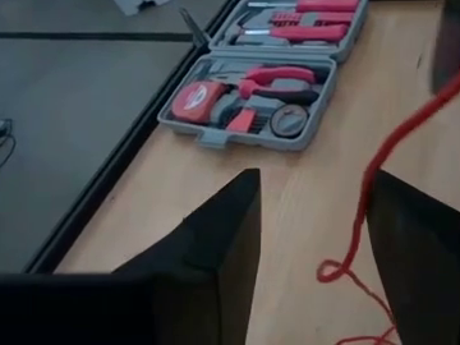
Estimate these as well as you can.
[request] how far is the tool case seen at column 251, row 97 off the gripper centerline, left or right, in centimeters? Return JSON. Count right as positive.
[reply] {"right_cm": -4.2}
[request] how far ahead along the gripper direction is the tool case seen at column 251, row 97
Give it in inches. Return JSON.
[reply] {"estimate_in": 14.5}
